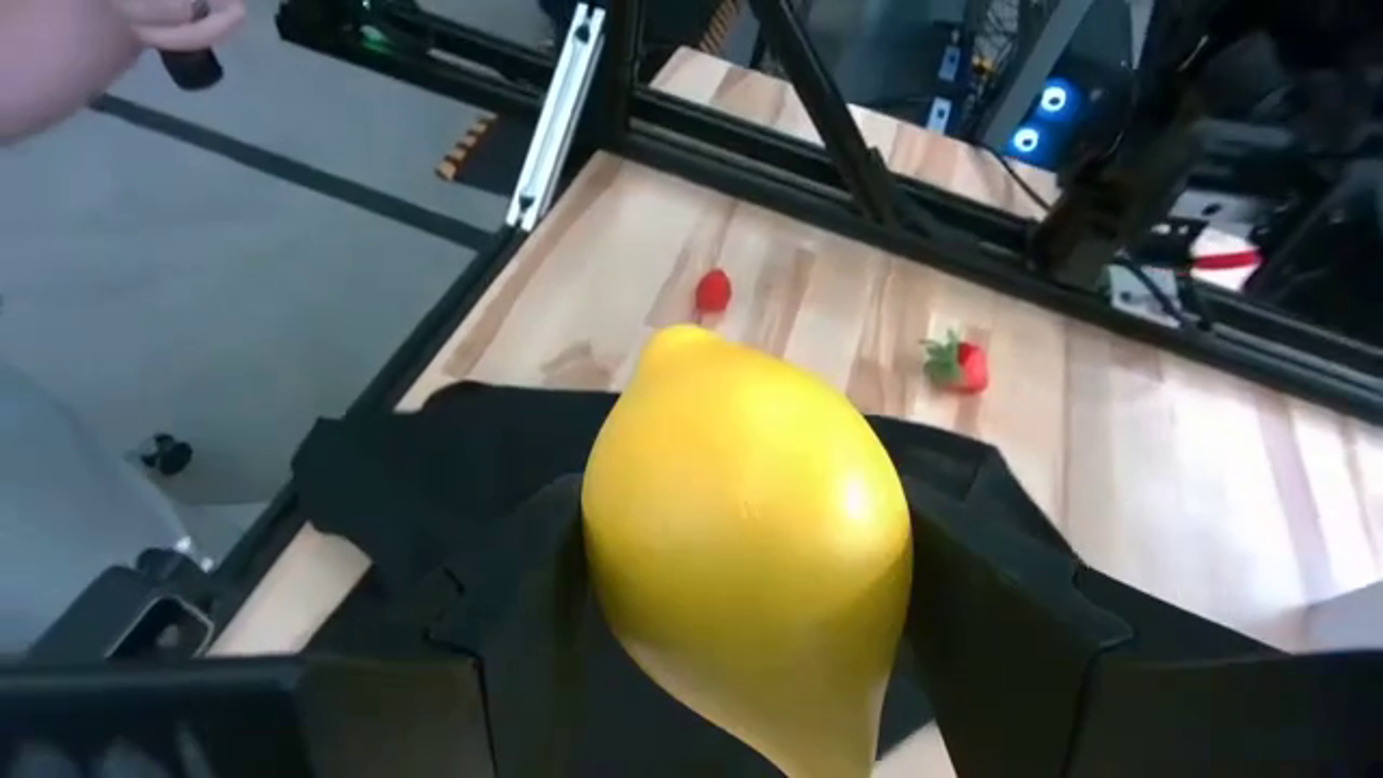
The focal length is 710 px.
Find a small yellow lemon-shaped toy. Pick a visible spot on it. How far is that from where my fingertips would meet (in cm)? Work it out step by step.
Where the fingertips would meet: at (754, 505), depth: about 10.9 cm
Small yellow lemon-shaped toy: at (742, 493), depth: about 8.2 cm
Ahead = object depth - fingertip depth = 8.2 - 10.9 = -2.7 cm
Right of the fingertips: about -0.4 cm
Down from the fingertips: about -0.6 cm
Total distance = sqrt(ahead^2 + right^2 + down^2) = sqrt((-2.7)^2 + (-0.4)^2 + (-0.6)^2) = 2.8 cm
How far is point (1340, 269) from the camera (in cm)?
25.0
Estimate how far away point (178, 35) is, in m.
0.404
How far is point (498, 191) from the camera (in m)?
1.734
